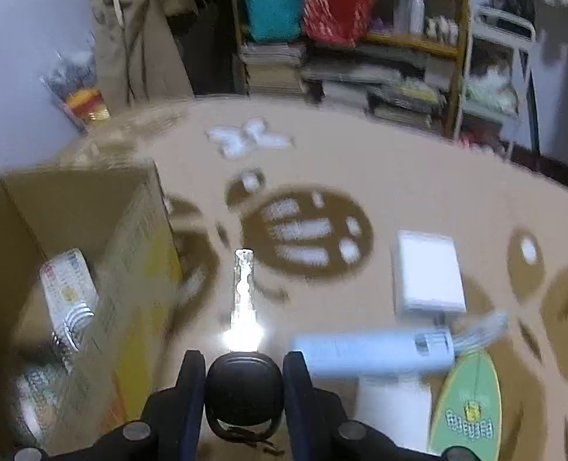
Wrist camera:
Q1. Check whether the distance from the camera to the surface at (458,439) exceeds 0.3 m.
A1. No

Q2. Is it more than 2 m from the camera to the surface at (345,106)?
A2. No

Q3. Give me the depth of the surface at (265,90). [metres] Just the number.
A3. 1.120

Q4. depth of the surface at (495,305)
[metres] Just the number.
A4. 0.256

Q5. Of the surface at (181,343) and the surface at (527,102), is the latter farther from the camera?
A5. Yes

